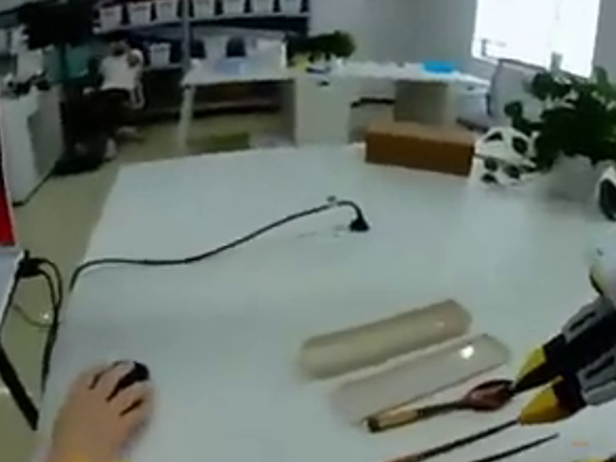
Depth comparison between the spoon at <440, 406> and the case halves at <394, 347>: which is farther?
the case halves
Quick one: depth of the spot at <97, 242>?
83cm
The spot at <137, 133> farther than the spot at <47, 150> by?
64cm
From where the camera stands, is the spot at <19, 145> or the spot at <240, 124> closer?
the spot at <19, 145>
